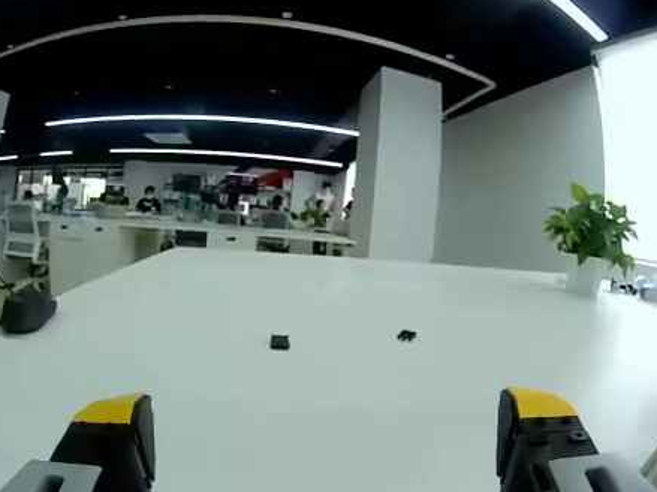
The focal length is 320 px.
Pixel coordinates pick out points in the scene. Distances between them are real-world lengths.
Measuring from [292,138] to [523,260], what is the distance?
4.030 m

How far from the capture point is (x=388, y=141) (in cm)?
303.8

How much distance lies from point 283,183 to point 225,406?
5106 millimetres

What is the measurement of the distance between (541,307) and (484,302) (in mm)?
153

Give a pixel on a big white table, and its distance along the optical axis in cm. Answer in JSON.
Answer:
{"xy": [318, 429], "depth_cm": 18.3}

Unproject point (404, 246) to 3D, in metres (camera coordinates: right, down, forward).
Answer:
(0.763, -0.001, 3.111)

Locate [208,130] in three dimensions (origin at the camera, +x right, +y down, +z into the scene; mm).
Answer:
(-1977, -1930, 4772)

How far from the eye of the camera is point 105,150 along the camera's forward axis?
4.460m

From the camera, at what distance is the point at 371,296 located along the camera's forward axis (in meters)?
0.585

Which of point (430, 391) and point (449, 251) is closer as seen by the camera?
point (430, 391)

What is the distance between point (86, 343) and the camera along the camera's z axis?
230mm

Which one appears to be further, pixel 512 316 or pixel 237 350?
pixel 512 316

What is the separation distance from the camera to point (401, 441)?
0.571 feet

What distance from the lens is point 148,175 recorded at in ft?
15.513

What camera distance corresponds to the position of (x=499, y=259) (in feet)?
9.351

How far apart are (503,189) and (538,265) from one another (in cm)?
91.3

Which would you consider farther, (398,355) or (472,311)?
(472,311)

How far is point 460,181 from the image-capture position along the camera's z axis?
363.6cm
